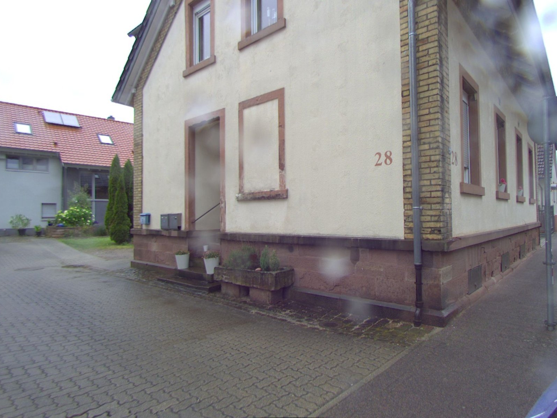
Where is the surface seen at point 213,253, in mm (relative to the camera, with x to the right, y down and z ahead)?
(-1443, 950, 7755)

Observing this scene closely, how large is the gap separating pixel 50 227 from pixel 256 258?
19410 millimetres

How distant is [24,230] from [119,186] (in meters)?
11.7

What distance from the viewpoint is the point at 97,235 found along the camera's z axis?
22135 mm

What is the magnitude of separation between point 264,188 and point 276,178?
0.38 m

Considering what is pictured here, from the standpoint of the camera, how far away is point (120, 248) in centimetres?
1605

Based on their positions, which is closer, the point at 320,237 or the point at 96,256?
the point at 320,237

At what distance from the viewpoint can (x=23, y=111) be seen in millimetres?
28053

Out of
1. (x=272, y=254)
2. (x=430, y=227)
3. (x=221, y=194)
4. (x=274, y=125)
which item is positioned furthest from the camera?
(x=221, y=194)

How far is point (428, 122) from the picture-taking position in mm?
4734

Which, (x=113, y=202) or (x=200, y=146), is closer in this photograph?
(x=200, y=146)

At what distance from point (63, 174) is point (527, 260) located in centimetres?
2851

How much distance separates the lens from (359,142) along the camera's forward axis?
5.52 m

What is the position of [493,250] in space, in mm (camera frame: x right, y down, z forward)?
(4317, 797, 6773)

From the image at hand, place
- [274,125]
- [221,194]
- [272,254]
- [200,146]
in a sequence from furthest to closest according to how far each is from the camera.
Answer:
[200,146] → [221,194] → [274,125] → [272,254]

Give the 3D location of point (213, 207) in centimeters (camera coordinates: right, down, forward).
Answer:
(-174, -4, 935)

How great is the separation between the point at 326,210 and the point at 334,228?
0.34 m

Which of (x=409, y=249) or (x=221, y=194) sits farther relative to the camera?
(x=221, y=194)

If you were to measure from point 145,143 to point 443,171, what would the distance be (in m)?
8.62

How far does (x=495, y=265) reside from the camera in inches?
270

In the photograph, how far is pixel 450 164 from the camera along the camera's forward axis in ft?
15.8

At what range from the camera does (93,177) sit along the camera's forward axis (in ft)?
109

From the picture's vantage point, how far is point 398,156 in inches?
199
